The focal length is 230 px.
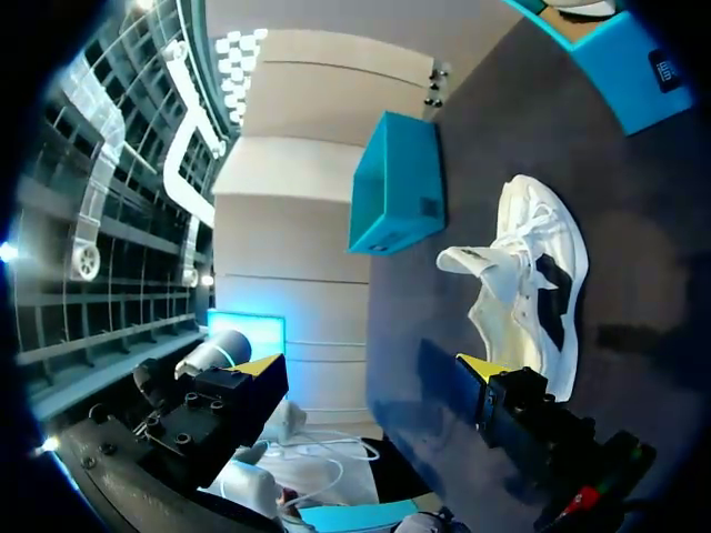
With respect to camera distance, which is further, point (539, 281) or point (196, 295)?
point (196, 295)

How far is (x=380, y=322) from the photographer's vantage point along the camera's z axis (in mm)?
857

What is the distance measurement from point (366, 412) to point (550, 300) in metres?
2.17

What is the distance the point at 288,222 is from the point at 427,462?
1761 millimetres

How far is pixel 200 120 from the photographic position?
3.60 meters

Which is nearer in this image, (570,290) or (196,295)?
(570,290)

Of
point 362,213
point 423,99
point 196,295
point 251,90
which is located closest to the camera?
point 362,213

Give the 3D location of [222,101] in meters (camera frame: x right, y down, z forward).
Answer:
(-3.640, -4.221, 3.699)

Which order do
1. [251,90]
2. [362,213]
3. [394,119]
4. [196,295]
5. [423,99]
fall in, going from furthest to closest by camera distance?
[196,295] > [423,99] > [251,90] > [362,213] > [394,119]

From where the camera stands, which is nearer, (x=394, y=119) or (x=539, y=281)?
(x=539, y=281)

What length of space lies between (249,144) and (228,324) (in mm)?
1594

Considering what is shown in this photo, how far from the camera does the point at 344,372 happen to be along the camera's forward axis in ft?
6.43

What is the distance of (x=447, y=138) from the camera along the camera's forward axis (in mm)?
467

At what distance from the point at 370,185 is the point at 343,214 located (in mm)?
1015

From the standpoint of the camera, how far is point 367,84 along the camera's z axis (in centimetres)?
170.2

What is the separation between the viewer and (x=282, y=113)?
1.70 m

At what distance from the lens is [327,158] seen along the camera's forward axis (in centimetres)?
190.3

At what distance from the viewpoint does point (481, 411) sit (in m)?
0.08

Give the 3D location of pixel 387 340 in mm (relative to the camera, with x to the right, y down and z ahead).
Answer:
(55, 229, 779)

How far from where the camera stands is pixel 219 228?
1600 millimetres

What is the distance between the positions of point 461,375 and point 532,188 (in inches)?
9.04

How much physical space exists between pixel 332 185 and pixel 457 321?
163.8cm

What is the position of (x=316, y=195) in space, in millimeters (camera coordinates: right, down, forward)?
(-420, -592, 1689)
